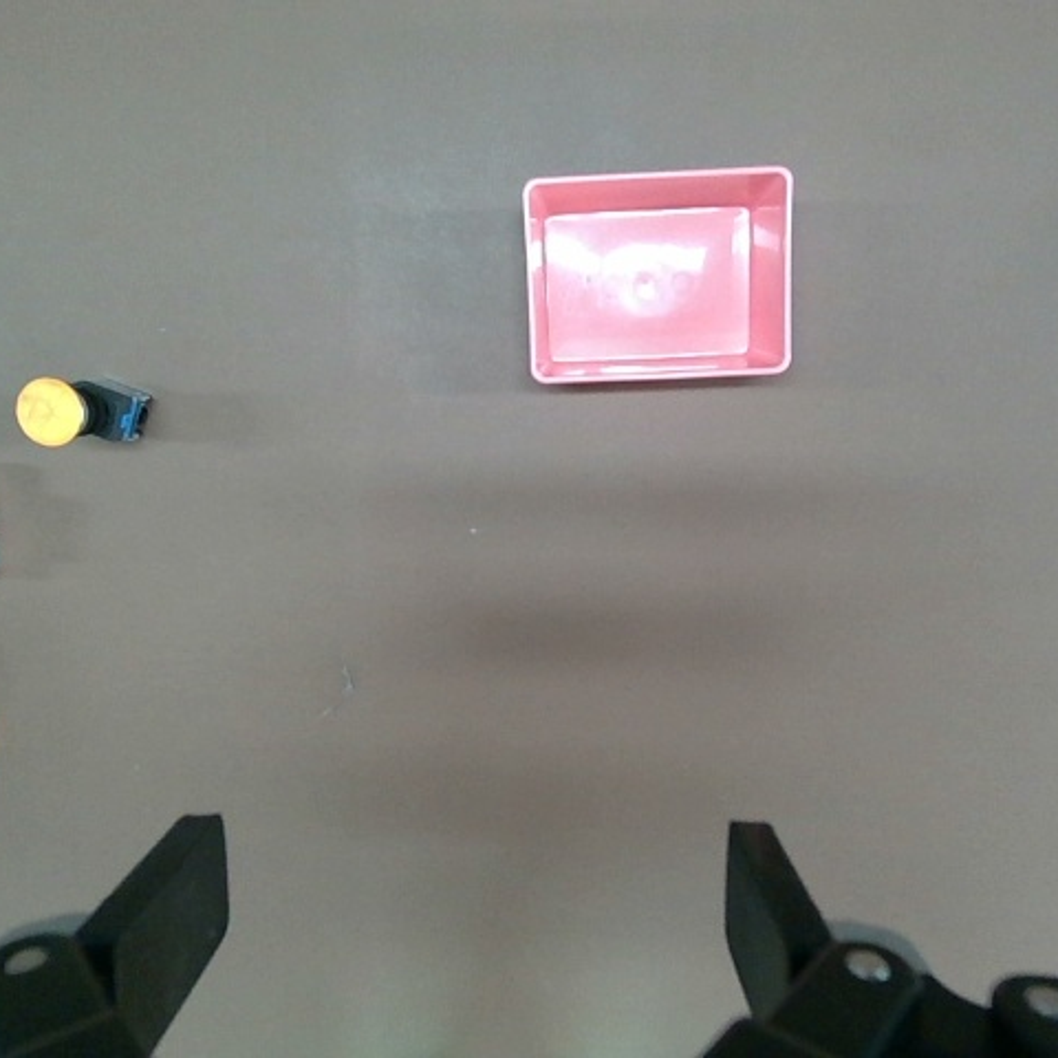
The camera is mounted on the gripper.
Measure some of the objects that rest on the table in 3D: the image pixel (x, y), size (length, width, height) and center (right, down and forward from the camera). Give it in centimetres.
- pink plastic tray: [662, 274], [14.5, 11.1, 5.4], [7.3, -14.5, 50.2] cm

